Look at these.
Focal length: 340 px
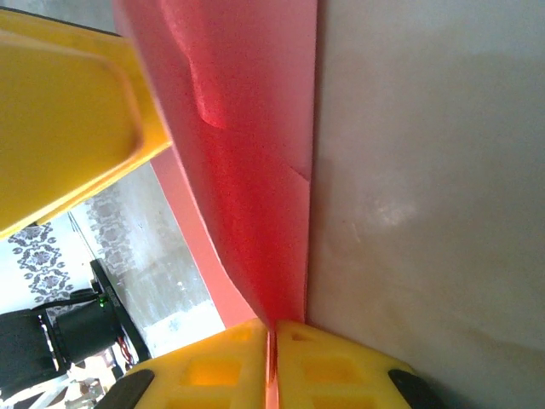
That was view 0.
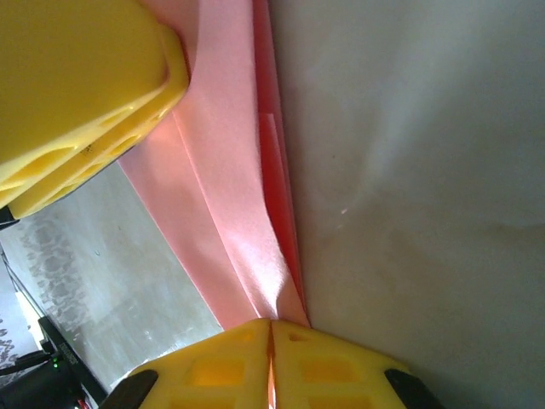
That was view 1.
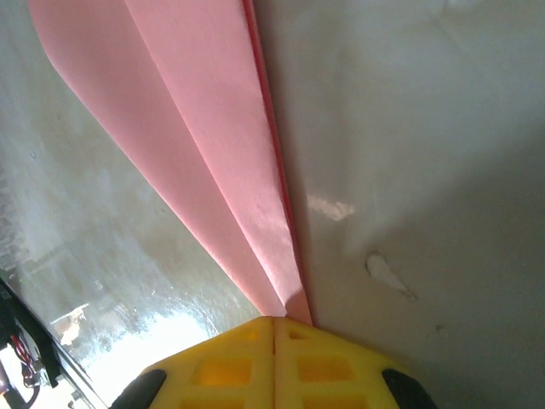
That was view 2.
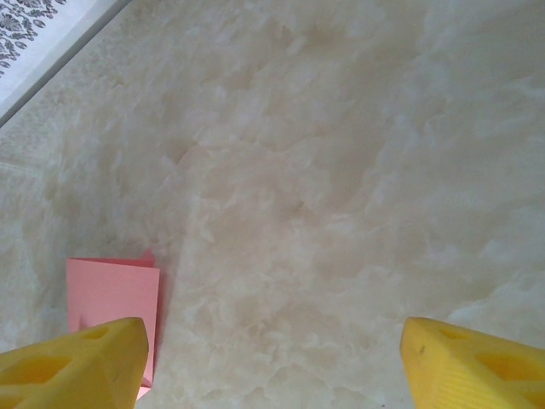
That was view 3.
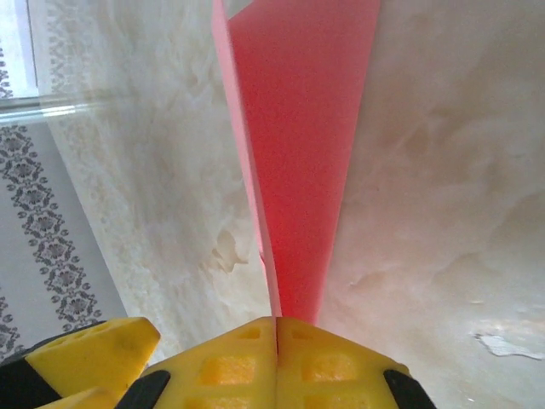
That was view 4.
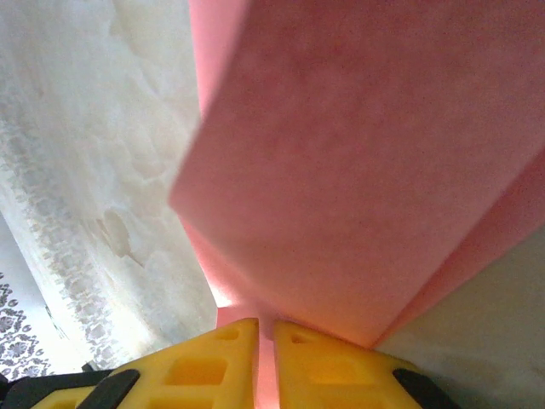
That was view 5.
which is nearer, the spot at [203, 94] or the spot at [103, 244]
the spot at [203, 94]

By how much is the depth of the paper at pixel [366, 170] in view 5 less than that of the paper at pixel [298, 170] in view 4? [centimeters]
8.2 cm

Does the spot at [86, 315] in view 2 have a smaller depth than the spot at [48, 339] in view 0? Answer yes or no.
yes

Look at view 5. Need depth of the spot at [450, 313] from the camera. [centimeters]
roughly 5.4 cm

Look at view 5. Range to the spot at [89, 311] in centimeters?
roughly 30.4 cm

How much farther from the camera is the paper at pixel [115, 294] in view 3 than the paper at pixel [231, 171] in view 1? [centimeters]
21.9 cm

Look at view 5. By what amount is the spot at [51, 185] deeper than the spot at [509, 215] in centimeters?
roughly 17.6 cm

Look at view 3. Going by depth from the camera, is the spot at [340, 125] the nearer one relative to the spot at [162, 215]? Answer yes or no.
yes

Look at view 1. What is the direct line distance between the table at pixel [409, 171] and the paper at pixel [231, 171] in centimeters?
roughly 4.2 cm

